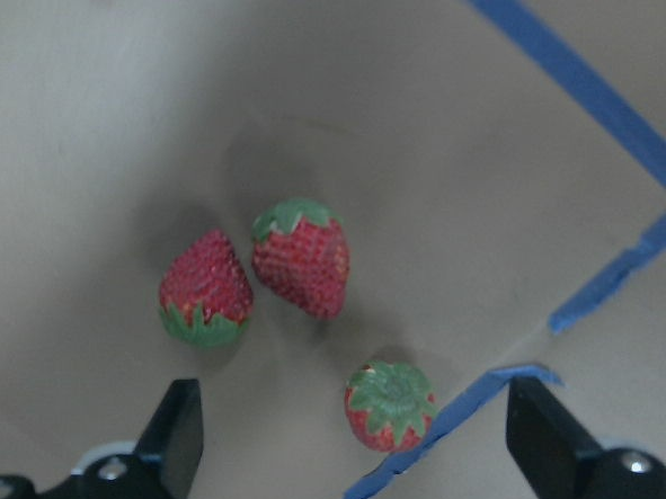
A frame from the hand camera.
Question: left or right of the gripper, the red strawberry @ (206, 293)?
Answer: left

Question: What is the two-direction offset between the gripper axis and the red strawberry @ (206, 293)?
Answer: left by 46 mm and up by 28 mm

